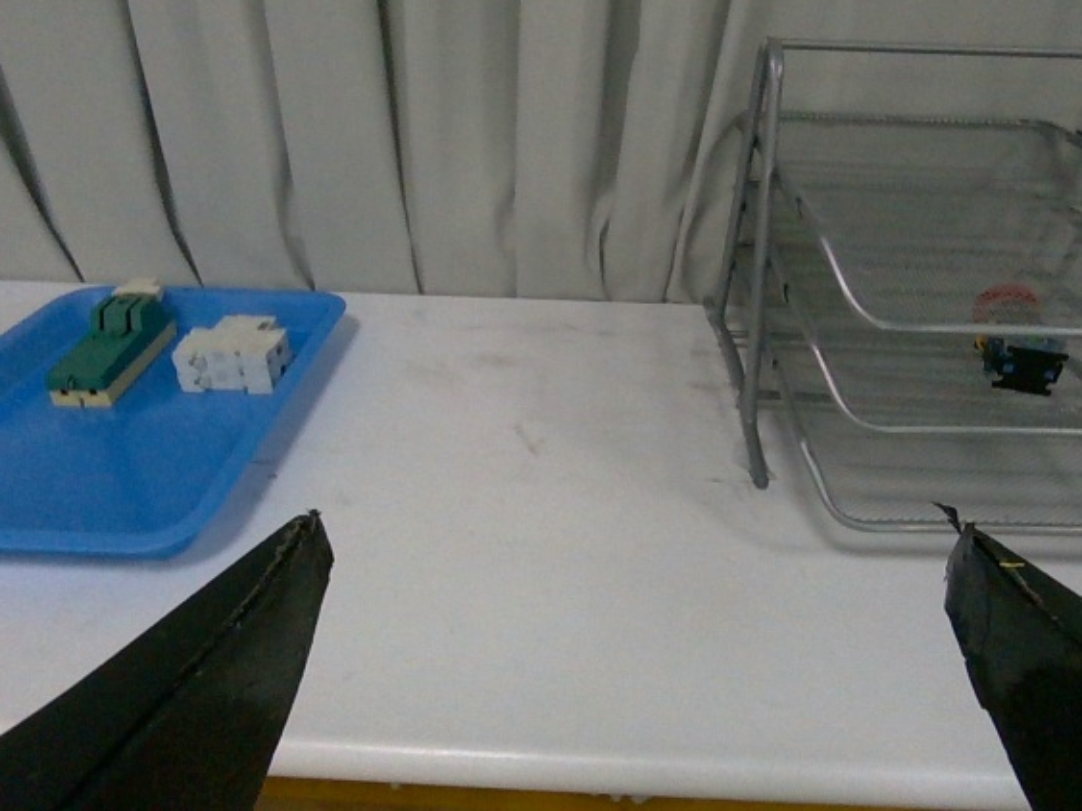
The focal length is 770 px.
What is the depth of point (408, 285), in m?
0.745
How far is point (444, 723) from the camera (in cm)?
36.2
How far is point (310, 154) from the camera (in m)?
0.665
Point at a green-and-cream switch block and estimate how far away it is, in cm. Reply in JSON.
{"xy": [110, 346], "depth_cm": 61.5}
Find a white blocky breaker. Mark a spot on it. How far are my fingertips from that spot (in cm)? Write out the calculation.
Where the fingertips would meet: at (626, 522), depth ≈ 10.2 cm
White blocky breaker: at (235, 352), depth ≈ 59.6 cm
Forward = object depth − fingertip depth = 59.6 − 10.2 = 49.4 cm
Right of the fingertips ≈ -26.1 cm
Down from the fingertips ≈ -2.8 cm
Distance = √(forward² + right² + down²) = √(49.4² + (-26.1)² + (-2.8)²) = 55.9 cm
